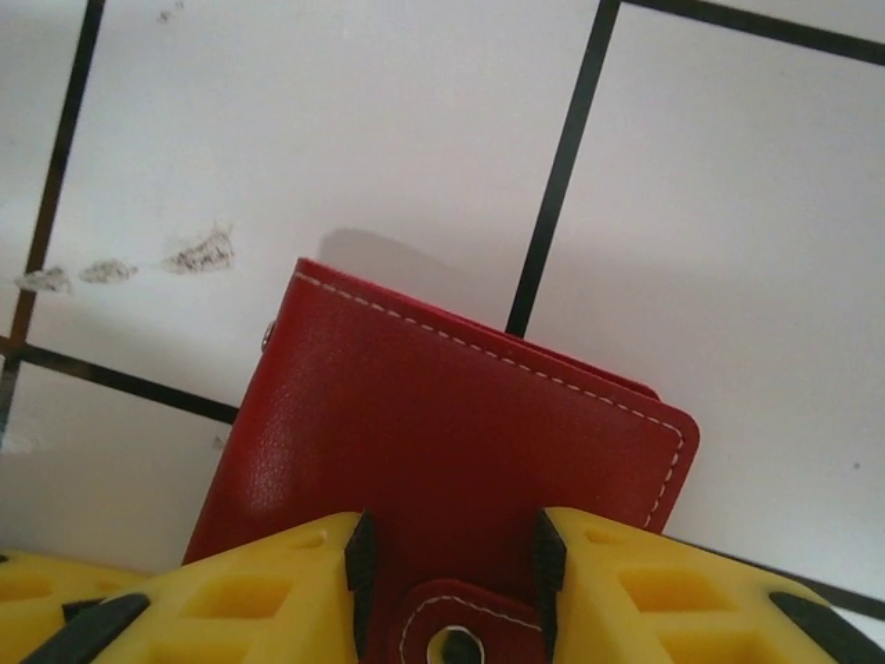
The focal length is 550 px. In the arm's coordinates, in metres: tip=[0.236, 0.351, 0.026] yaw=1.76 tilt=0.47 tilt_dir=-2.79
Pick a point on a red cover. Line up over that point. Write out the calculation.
Red cover: at (392, 407)
Where the gripper would land: (454, 539)
Gap right in the picture ≈ -0.010 m
Gap up in the picture ≈ 0.023 m
Picture right, in the arm's axes = (cos(yaw), sin(yaw)) = (cos(1.76), sin(1.76)) = (-0.188, 0.982)
Picture up, in the arm's axes = (-sin(yaw), cos(yaw)) = (-0.982, -0.188)
Move = gap right × picture right + gap up × picture up = -0.010 × (-0.188, 0.982) + 0.023 × (-0.982, -0.188) = (-0.021, -0.014) m
Target = tip + move = (0.236, 0.351) + (-0.021, -0.014) = (0.215, 0.337) m
Length of the move = √((-0.021)² + (-0.014)²) = 0.025 m
Lined up before the move (within 0.02 m)? 0.025 ≥ 0.02, so no
